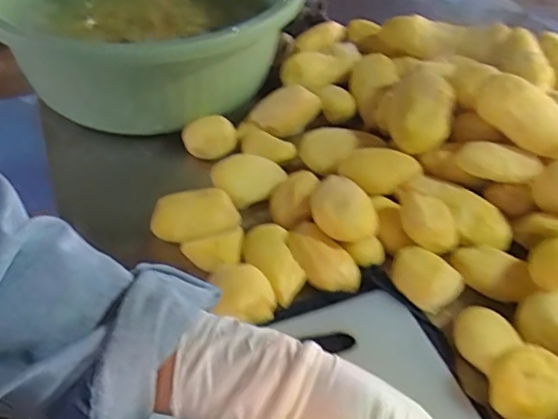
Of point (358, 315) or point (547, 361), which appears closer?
point (547, 361)

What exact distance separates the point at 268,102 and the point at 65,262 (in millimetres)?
442

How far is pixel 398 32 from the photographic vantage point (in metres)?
0.796

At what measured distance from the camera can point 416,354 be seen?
48.8 centimetres

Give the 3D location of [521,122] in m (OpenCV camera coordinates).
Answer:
(0.256, -0.092, 0.572)

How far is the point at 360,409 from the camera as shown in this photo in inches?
11.53

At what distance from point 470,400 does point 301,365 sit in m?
0.220

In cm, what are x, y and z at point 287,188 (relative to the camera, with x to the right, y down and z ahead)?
(0.9, -2.3, 60.6)

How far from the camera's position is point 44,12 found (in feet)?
2.449

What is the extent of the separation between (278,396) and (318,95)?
1.648ft

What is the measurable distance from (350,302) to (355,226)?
74 millimetres

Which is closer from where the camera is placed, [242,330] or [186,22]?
[242,330]

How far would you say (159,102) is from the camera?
608mm

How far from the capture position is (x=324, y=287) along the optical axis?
536 mm

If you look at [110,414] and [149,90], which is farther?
[149,90]

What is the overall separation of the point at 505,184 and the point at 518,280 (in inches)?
4.62

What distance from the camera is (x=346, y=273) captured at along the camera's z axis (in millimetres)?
536

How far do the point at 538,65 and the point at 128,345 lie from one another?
607mm

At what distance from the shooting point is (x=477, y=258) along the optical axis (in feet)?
1.812

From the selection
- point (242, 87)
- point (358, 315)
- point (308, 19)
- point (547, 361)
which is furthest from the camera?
point (308, 19)

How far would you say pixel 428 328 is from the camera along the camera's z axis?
0.509m

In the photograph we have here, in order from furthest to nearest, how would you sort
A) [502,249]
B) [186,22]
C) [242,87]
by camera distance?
[186,22]
[242,87]
[502,249]

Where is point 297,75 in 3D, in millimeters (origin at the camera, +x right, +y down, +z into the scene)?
(25, -183, 731)
